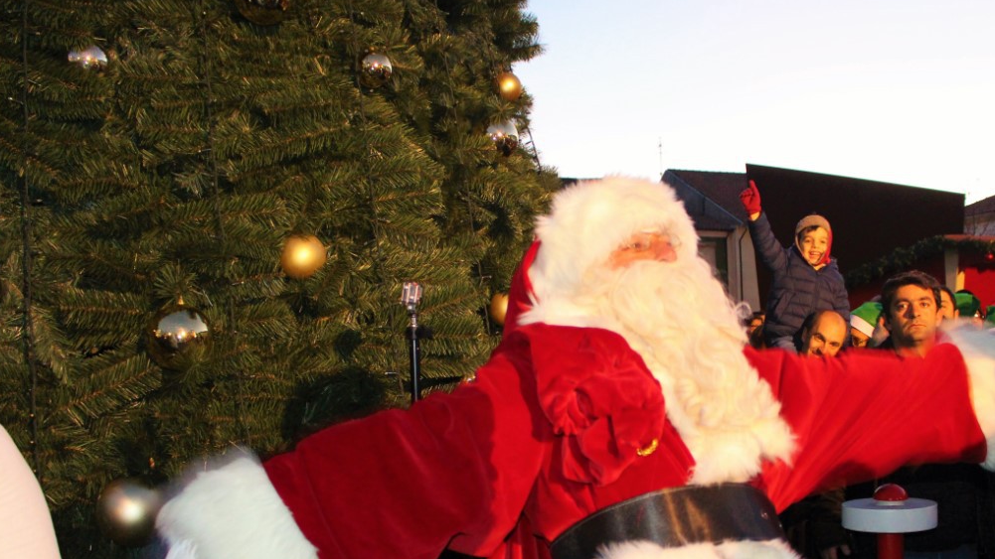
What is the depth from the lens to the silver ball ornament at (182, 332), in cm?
303.7
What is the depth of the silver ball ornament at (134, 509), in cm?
297.9
